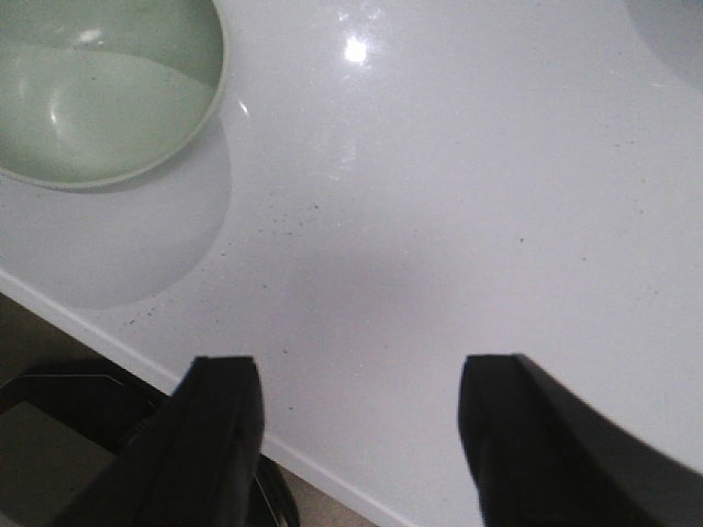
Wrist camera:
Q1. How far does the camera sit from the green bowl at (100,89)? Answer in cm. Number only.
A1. 29.7

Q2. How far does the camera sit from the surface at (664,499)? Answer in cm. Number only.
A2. 6.7

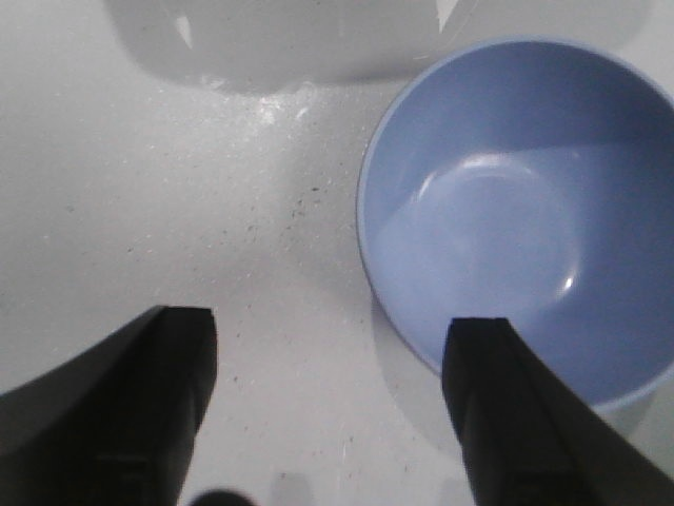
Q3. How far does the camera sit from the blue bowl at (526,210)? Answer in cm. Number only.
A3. 24.7

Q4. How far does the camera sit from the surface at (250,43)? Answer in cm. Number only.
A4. 25.8

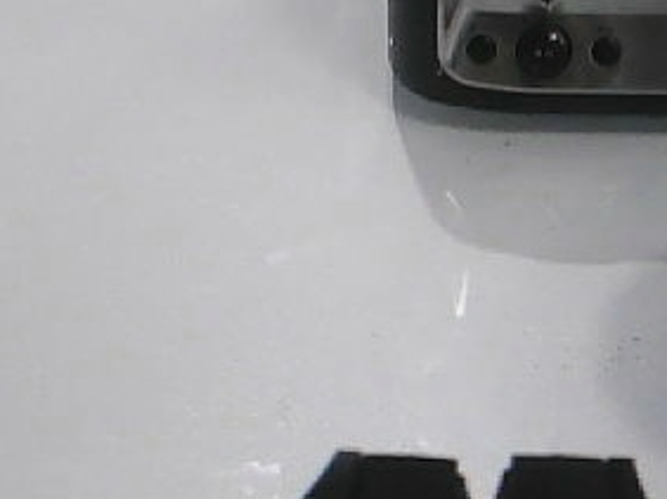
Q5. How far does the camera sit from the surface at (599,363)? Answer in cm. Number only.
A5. 47.0

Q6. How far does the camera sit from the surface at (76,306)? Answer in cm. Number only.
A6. 52.3

